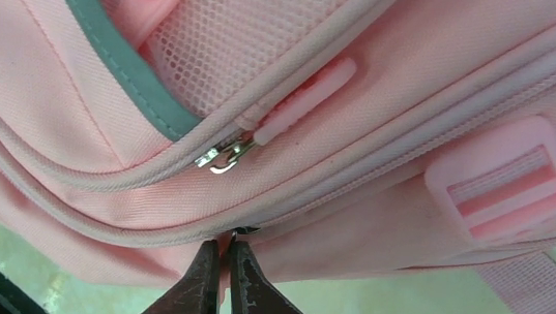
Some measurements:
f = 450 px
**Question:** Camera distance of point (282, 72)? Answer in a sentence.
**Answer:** The z-distance from the camera to point (282, 72) is 11 cm.

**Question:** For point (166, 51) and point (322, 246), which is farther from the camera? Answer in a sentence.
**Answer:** Of point (166, 51) and point (322, 246), the one with the larger depth is point (322, 246).

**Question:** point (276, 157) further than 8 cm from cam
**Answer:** yes

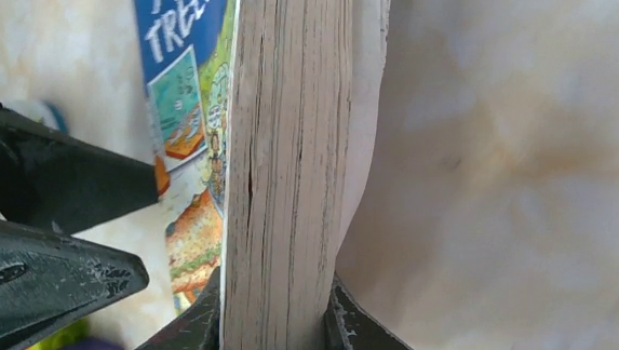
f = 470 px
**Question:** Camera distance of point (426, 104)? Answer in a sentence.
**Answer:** The z-distance from the camera to point (426, 104) is 16 cm.

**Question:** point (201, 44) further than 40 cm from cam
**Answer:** no

